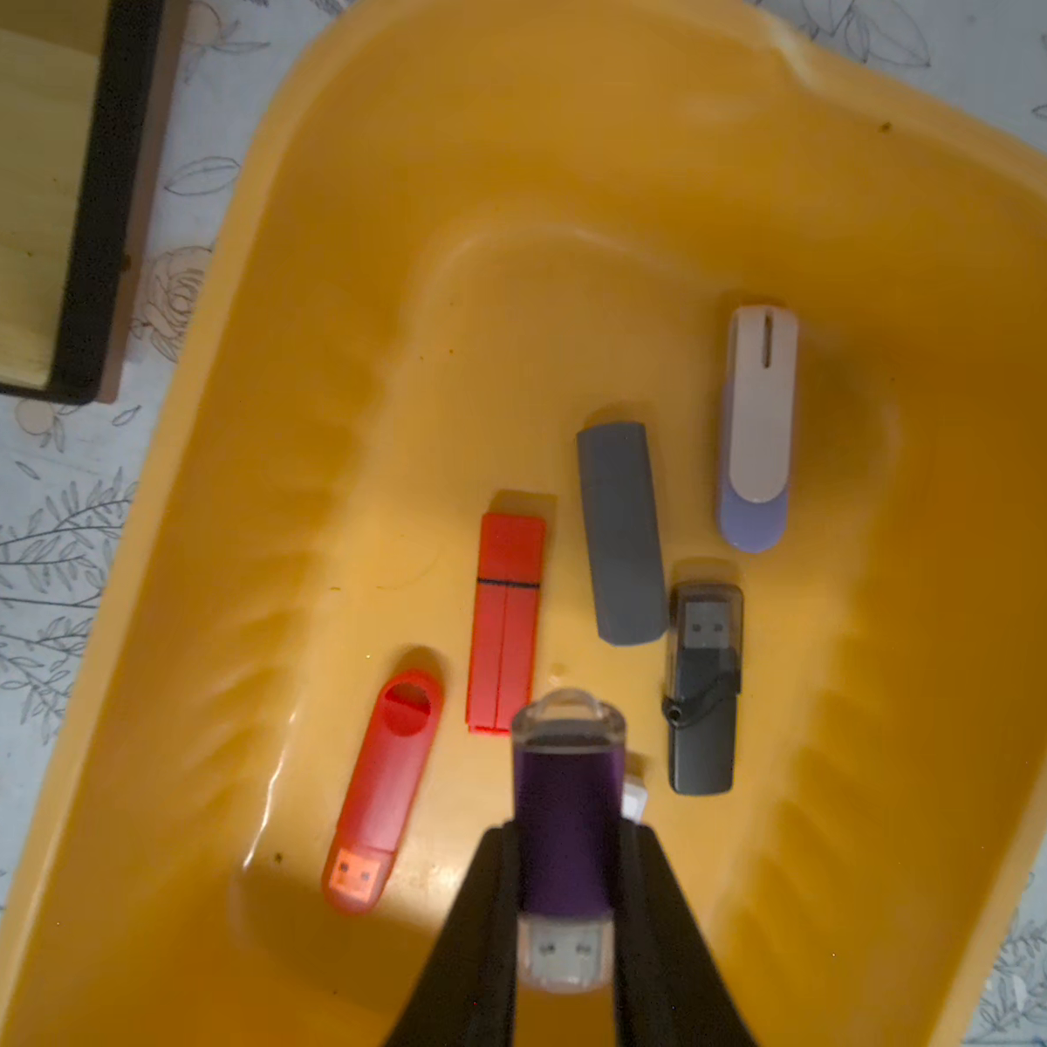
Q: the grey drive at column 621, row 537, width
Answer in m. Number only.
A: 0.019
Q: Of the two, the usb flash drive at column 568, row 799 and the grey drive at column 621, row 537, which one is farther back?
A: grey drive
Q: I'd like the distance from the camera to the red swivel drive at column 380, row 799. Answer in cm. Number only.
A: 16.0
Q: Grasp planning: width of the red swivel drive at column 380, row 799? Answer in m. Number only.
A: 0.018
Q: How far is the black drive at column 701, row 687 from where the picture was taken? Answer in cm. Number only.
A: 15.9
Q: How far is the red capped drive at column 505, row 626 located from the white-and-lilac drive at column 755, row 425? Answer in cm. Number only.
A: 8.2
